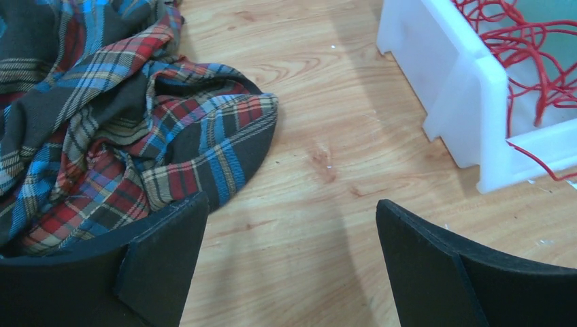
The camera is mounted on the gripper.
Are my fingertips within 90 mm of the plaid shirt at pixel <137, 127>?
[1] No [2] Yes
1
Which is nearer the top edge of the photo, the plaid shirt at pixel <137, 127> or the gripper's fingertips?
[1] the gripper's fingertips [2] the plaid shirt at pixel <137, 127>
2
